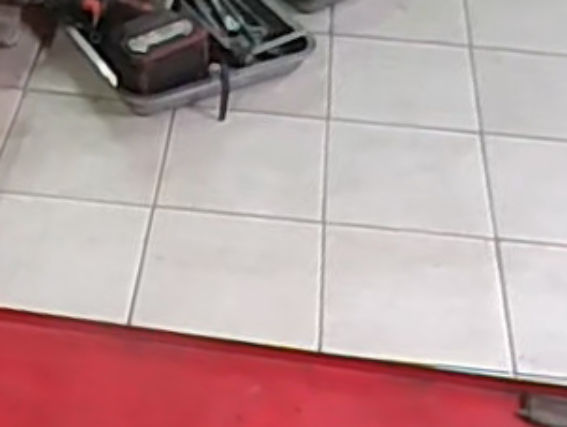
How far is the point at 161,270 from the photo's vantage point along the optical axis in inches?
46.98

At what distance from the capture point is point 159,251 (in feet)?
3.98

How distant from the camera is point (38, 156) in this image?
1306 mm

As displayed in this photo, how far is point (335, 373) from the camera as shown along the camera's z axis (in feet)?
2.88

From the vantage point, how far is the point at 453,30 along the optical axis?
157.1 centimetres

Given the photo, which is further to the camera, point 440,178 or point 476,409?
point 440,178

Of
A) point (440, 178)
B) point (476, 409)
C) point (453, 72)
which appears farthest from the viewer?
point (453, 72)

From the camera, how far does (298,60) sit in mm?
1446

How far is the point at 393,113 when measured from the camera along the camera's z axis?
4.636 ft

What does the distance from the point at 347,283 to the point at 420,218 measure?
14.4 cm

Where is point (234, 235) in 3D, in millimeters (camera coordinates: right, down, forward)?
(-55, 24, 1245)

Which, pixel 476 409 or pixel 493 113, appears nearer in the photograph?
pixel 476 409

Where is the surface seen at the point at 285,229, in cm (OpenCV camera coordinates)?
(0.2, 1.8, 125.6)

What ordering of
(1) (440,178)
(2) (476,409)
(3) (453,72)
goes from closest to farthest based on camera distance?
1. (2) (476,409)
2. (1) (440,178)
3. (3) (453,72)

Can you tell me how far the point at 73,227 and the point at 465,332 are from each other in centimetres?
44.3

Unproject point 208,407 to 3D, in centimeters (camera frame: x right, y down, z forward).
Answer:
(-5.7, 14.8, 83.9)

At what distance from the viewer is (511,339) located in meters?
1.16

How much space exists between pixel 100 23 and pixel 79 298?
438 mm

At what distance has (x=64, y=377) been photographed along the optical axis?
85.4 centimetres

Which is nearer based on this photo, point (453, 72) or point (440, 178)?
point (440, 178)

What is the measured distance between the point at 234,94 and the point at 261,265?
27.0 cm

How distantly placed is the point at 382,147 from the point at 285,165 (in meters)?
0.13

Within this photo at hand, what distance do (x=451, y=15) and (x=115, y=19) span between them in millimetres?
495
